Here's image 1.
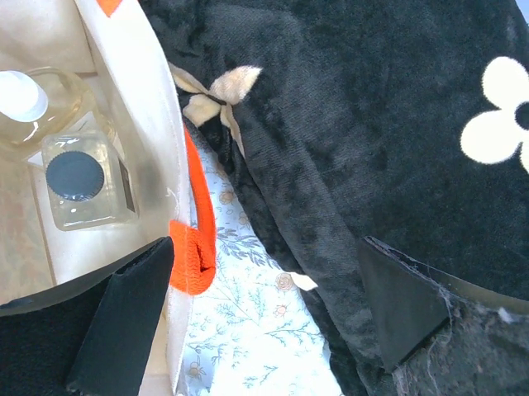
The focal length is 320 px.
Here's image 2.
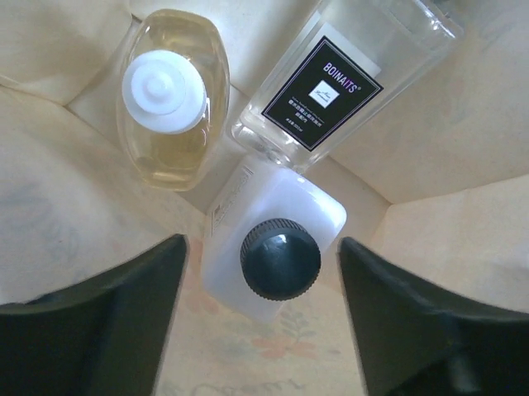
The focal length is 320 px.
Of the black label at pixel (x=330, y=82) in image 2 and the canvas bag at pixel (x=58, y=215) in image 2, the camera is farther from the black label.
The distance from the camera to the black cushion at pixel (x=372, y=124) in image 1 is 26 cm.
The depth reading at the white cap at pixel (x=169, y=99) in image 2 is 12 cm.
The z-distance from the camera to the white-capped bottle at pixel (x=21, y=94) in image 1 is 22 cm.
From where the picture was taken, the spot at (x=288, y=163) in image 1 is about 30 cm away.
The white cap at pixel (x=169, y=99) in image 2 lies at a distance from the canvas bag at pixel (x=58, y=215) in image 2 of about 7 cm.
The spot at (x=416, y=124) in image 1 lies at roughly 25 cm from the camera.
